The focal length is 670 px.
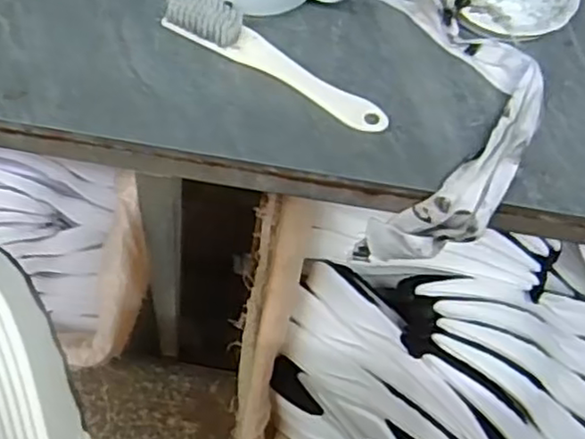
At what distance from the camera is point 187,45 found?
0.45 meters

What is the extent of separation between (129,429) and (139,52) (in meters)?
0.99

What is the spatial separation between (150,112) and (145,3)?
0.296 ft

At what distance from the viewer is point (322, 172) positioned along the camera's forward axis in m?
0.43

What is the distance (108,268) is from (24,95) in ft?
1.42

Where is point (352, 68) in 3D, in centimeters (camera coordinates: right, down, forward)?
(4.0, -10.3, 45.7)

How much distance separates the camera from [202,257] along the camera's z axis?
1.20m

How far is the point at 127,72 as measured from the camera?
0.43 metres

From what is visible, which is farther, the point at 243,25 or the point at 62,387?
the point at 243,25

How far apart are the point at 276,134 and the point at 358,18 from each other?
115 mm

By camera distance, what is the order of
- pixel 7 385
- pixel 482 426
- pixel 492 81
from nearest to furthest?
pixel 7 385
pixel 492 81
pixel 482 426

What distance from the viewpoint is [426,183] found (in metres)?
0.43

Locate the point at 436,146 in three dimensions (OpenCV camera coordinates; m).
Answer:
(0.091, -0.047, 0.443)

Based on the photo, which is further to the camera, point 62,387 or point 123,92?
point 123,92

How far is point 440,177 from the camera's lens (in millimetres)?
431

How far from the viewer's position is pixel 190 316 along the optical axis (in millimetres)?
1234

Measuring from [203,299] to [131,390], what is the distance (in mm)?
242

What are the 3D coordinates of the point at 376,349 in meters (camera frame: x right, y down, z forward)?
(0.094, 0.147, 0.799)

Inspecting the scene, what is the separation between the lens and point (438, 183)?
429 mm

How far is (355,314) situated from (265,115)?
0.43m

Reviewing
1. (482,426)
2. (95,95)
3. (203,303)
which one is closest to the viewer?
(95,95)

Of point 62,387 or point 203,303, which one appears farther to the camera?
point 203,303

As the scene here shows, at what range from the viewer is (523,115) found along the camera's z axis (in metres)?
0.44
